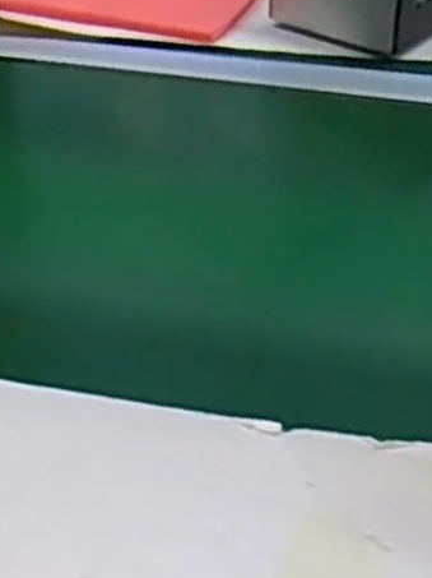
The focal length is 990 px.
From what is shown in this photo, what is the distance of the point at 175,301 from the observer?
145.8cm

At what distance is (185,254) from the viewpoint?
1435mm

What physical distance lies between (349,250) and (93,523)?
104.0 centimetres

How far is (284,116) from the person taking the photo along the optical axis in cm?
134.3

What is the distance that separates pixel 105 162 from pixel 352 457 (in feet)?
3.10

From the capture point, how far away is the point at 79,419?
0.48 meters

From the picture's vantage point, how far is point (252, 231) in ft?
4.66

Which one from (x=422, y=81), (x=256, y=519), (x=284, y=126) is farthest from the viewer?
(x=284, y=126)

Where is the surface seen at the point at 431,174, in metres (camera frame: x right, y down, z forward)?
(0.294, -0.154, 1.380)

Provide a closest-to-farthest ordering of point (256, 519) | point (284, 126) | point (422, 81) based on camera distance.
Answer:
point (256, 519) → point (422, 81) → point (284, 126)

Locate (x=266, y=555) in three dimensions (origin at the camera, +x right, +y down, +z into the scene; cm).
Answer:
(2.2, 11.4, 41.5)

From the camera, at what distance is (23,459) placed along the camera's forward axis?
0.46 m

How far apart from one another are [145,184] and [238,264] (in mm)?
178

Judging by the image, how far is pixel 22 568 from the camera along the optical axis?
0.42 m

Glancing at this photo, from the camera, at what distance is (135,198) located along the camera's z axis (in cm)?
138.4

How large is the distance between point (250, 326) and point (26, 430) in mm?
1005

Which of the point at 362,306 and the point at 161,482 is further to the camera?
the point at 362,306

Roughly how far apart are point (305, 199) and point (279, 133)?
0.10m

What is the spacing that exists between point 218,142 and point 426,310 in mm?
396

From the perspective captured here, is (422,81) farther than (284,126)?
No

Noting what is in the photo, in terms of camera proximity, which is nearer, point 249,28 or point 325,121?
point 249,28

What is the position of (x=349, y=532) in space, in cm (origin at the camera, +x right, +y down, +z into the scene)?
(5.9, 10.7, 42.6)

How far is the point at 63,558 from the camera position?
0.42 metres
